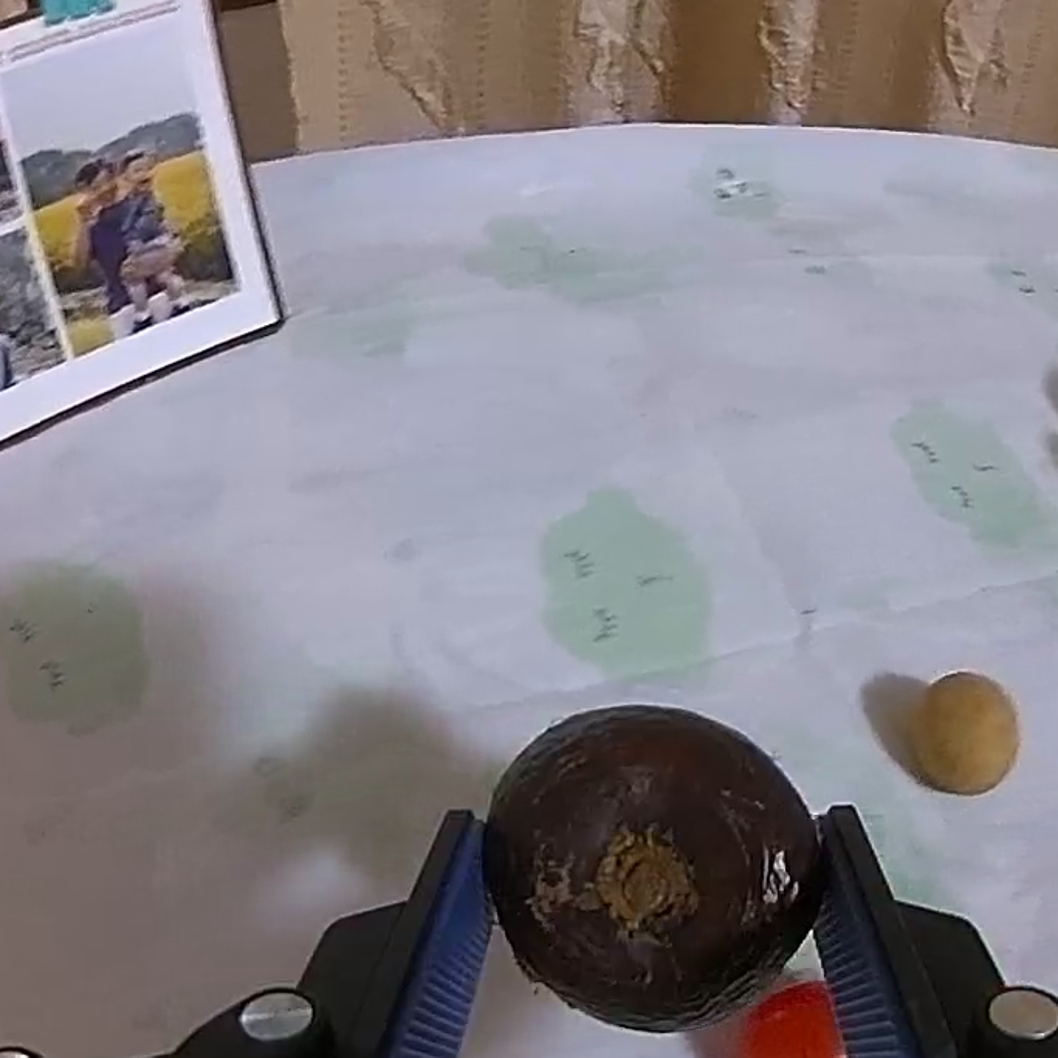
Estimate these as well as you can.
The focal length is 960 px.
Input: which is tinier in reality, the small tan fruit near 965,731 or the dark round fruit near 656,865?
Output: the small tan fruit
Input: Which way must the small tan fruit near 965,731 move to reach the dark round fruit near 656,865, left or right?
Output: left
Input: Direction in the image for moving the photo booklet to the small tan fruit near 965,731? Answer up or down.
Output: down
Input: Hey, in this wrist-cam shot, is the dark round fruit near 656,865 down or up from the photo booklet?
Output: down
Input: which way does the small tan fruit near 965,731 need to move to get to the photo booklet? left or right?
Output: left
